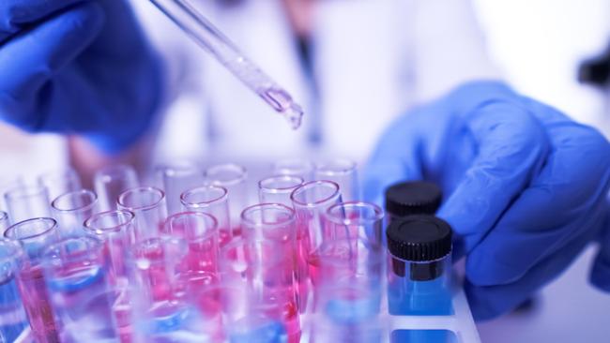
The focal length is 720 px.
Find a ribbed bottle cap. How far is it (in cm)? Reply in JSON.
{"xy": [419, 238], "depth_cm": 22.2}
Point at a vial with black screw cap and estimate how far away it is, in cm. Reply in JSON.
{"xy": [419, 266], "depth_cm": 22.2}
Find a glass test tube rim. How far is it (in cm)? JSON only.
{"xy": [64, 242], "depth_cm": 22.1}
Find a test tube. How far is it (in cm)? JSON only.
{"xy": [311, 223], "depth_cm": 23.6}
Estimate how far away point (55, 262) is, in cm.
21.5
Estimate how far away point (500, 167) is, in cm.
25.3
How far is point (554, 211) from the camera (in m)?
0.252
